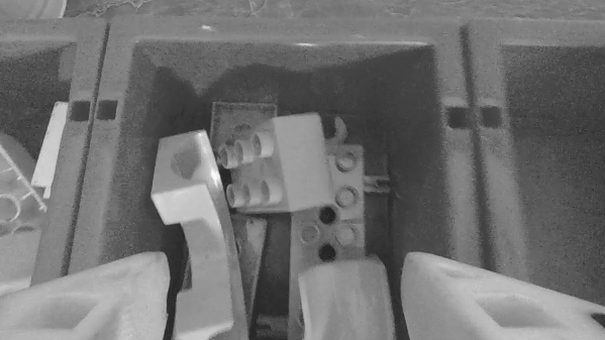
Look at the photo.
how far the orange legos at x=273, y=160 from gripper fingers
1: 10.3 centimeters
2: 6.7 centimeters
2

